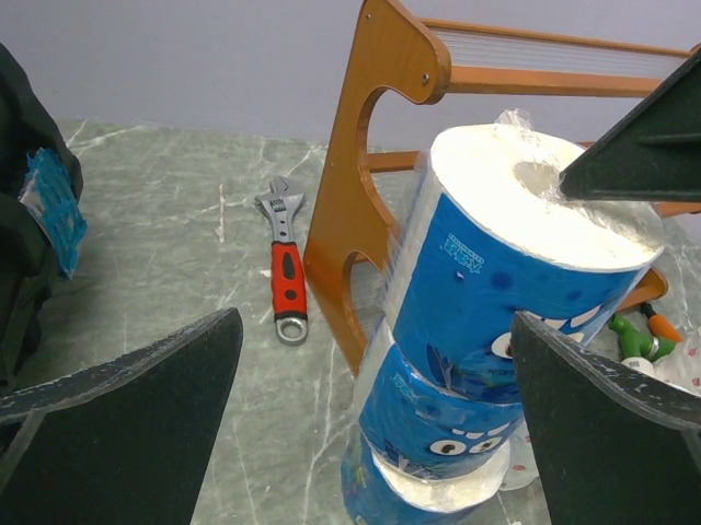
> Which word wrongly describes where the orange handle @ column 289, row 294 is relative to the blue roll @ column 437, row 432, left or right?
right
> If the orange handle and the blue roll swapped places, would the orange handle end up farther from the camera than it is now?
no
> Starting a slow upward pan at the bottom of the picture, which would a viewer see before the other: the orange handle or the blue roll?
the blue roll
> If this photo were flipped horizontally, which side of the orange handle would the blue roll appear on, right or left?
left
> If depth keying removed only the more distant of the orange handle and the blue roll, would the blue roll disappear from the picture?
no
